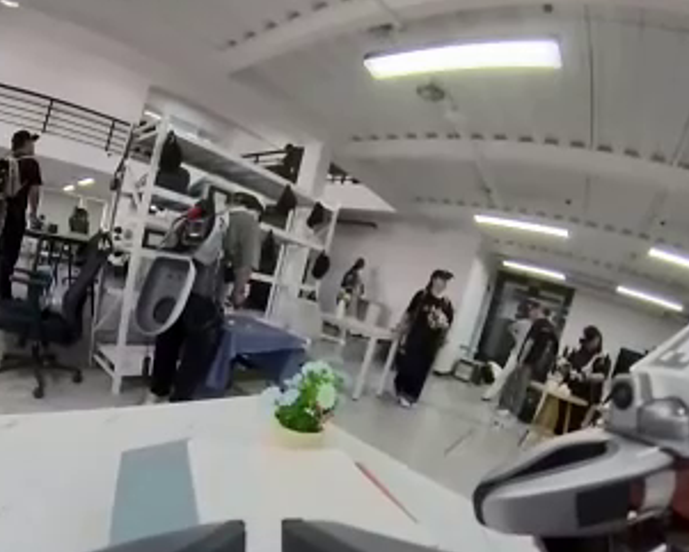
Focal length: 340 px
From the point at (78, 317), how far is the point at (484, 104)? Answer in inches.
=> 141.5 inches
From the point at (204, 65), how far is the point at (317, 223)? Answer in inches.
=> 69.5 inches
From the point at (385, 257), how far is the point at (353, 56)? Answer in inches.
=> 132.2 inches
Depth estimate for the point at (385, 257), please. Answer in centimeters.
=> 569.7 centimeters
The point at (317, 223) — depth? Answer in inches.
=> 131.4 inches
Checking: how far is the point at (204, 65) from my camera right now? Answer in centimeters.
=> 281.1 centimeters
